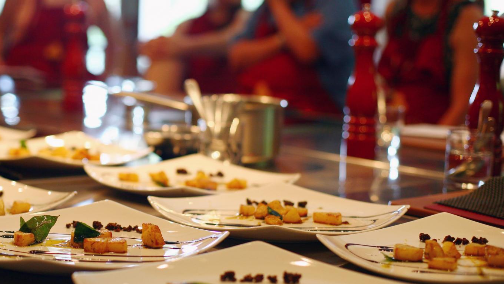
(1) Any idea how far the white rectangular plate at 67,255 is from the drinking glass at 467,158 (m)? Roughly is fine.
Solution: About 0.6 m.
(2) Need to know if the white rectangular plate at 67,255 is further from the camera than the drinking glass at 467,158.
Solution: No.
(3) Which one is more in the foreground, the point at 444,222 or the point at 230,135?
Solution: The point at 444,222, by the look of it.
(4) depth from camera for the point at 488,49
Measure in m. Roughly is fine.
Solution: That's 1.3 m.
